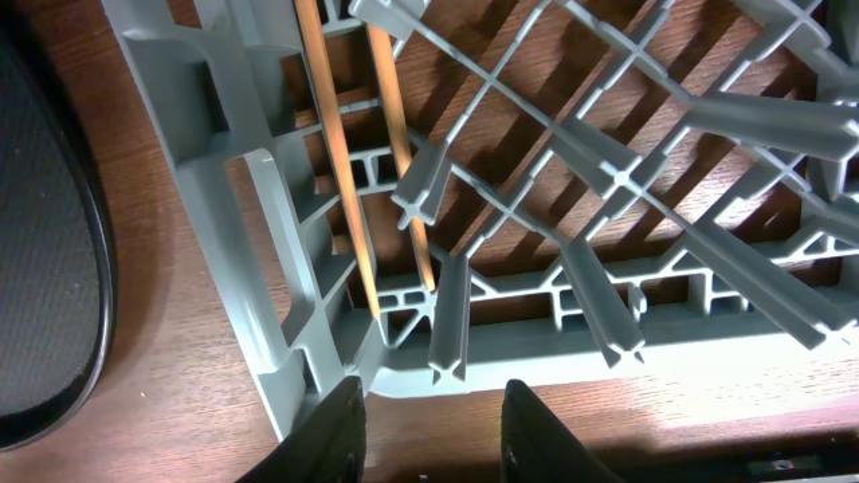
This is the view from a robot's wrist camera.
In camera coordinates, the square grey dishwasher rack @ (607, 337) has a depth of 5 inches.
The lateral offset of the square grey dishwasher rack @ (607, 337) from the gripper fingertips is 2 inches right.
